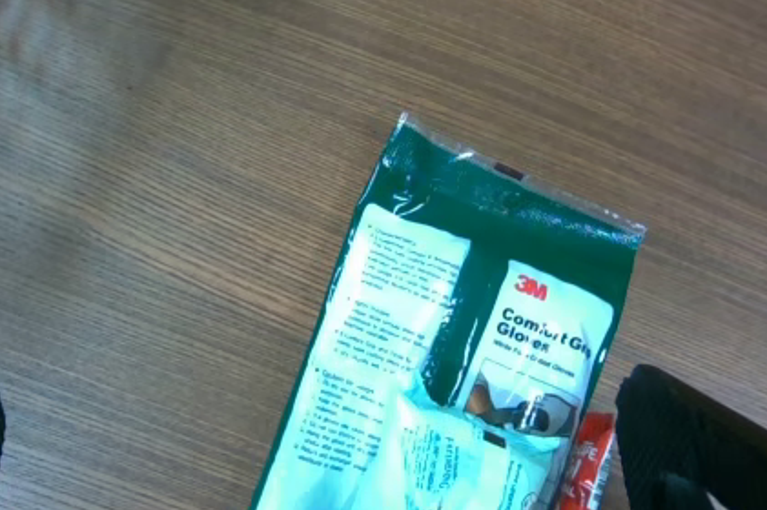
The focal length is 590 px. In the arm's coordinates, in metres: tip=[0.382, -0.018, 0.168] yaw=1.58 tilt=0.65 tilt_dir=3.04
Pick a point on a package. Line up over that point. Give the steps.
Package: at (485, 266)
Spot straight below the gripper: (273, 342)
Error right in the image ≈ 0.095 m
Error up in the image ≈ 0.036 m
Image right, in the arm's axes = (cos(yaw), sin(yaw)) = (cos(1.58), sin(1.58)) = (-0.009, 1.000)
Image up, in the arm's axes = (-sin(yaw), cos(yaw)) = (-1.000, -0.009)
Move = error right * image right + error up * image up = 0.095 * (-0.009, 1.000) + 0.036 * (-1.000, -0.009) = (-0.037, 0.095) m
Goal = tip + move = (0.382, -0.018) + (-0.037, 0.095) = (0.345, 0.077) m
Distance to move = sqrt((-0.037)^2 + 0.095^2) = 0.102 m
Lined up to begin with (within 0.02 m)? 0.102 >= 0.02, so no
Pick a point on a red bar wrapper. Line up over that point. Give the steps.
Red bar wrapper: at (587, 474)
Spot straight below the gripper: (273, 342)
Error right in the image ≈ 0.131 m
Error up in the image ≈ -0.050 m
Image right, in the arm's axes = (cos(yaw), sin(yaw)) = (cos(1.58), sin(1.58)) = (-0.009, 1.000)
Image up, in the arm's axes = (-sin(yaw), cos(yaw)) = (-1.000, -0.009)
Move = error right * image right + error up * image up = 0.131 * (-0.009, 1.000) + (-0.050) * (-1.000, -0.009) = (0.049, 0.131) m
Goal = tip + move = (0.382, -0.018) + (0.049, 0.131) = (0.431, 0.113) m
Distance to move = sqrt(0.049^2 + 0.131^2) = 0.140 m
Lined up to begin with (within 0.02 m)? 0.140 >= 0.02, so no
